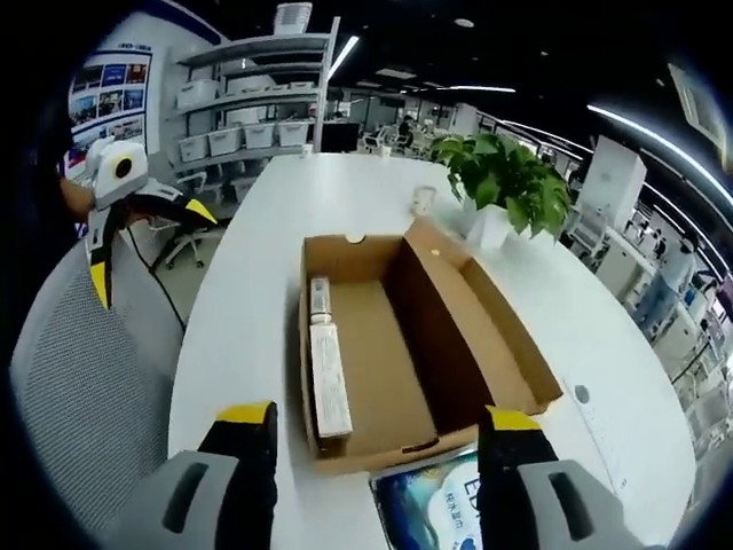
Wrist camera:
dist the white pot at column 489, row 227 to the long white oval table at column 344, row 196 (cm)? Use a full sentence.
The distance from the white pot at column 489, row 227 to the long white oval table at column 344, row 196 is 44.5 centimeters.
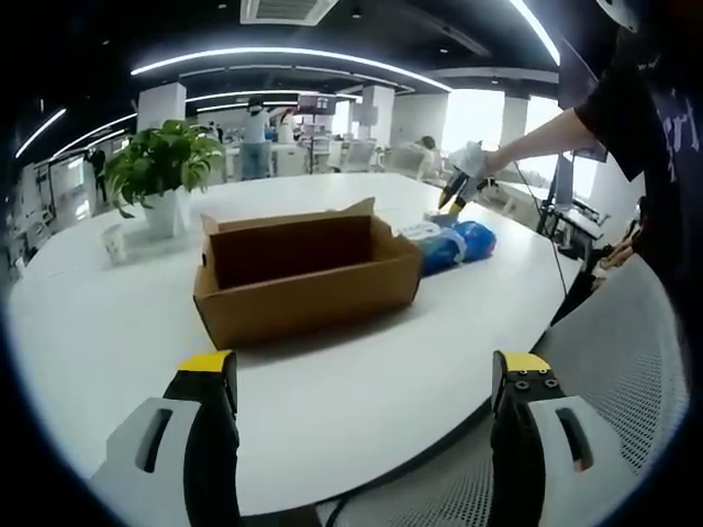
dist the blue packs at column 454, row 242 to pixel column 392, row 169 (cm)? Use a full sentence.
The distance from the blue packs at column 454, row 242 to pixel column 392, row 169 is 267.3 centimeters.
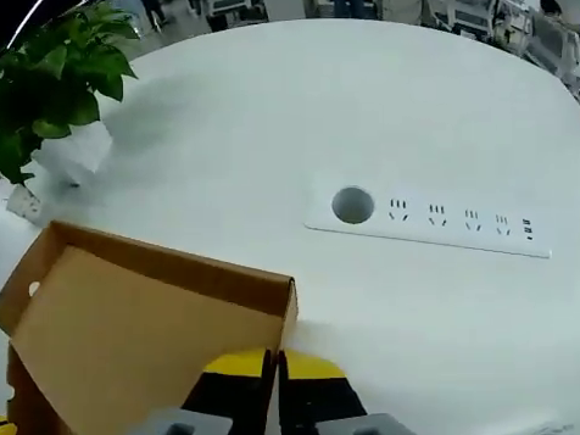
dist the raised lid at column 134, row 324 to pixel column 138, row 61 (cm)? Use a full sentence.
The distance from the raised lid at column 134, row 324 to pixel column 138, row 61 is 90.8 centimeters.
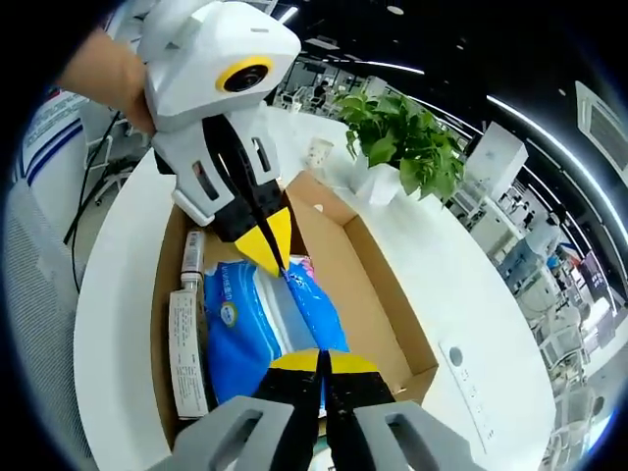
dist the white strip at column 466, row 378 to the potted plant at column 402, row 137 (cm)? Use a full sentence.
The distance from the white strip at column 466, row 378 to the potted plant at column 402, row 137 is 51.4 centimeters.
